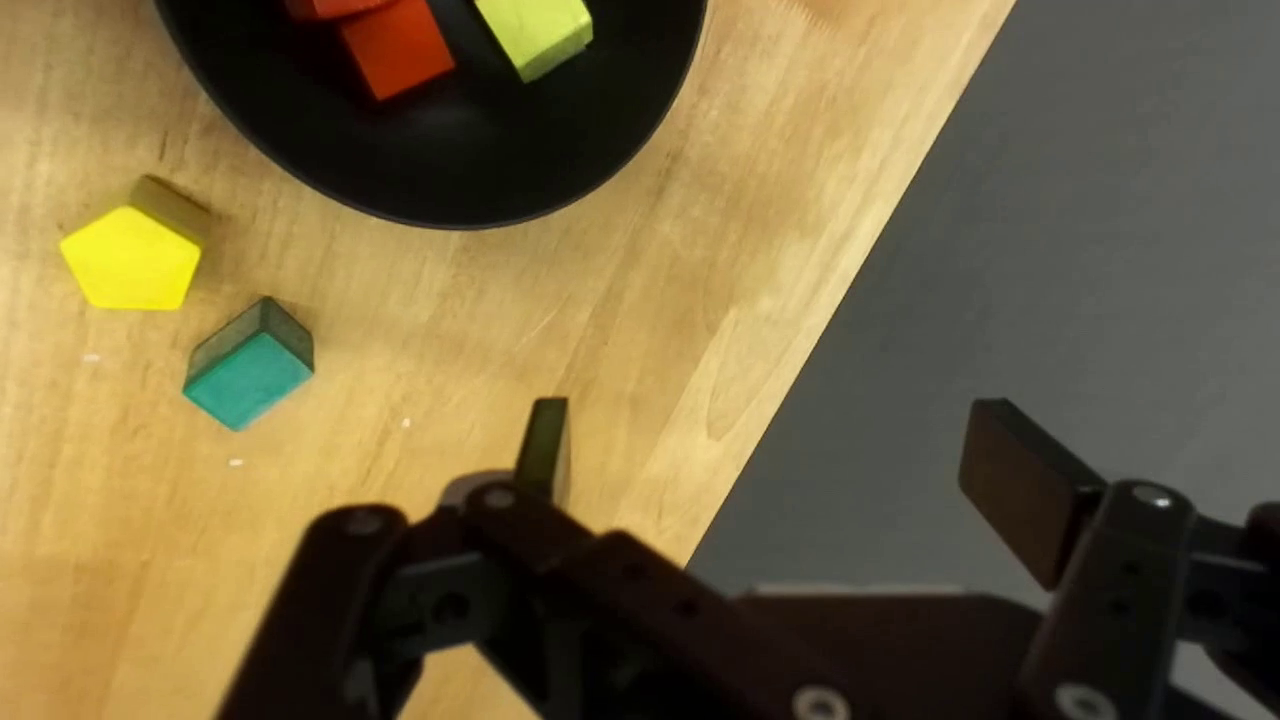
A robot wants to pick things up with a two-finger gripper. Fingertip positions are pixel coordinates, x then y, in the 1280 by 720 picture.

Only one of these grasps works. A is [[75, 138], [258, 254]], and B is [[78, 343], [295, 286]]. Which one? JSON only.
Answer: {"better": "A", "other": "slips"}

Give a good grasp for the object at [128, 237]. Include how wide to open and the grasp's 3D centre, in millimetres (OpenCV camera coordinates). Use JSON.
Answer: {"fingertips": [[46, 194], [227, 271]], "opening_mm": 60, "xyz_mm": [-186, -48, 273]}

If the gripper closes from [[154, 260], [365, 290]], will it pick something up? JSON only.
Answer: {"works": false, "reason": "slips"}

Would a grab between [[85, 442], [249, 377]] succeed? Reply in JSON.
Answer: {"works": false, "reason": "finger_hits_object"}

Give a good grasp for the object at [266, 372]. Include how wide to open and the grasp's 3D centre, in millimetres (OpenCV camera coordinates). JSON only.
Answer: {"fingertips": [[134, 370], [359, 329]], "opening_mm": 86, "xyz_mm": [-164, -7, 309]}

